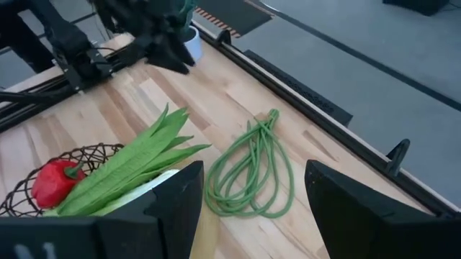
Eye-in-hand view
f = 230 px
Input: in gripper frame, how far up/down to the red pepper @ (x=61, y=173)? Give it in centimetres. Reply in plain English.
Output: Go 16.4 cm down.
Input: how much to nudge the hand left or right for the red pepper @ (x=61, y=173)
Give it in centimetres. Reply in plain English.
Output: I'd say 32.2 cm left.
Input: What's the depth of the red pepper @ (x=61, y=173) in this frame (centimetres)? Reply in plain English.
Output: 41.4 cm.
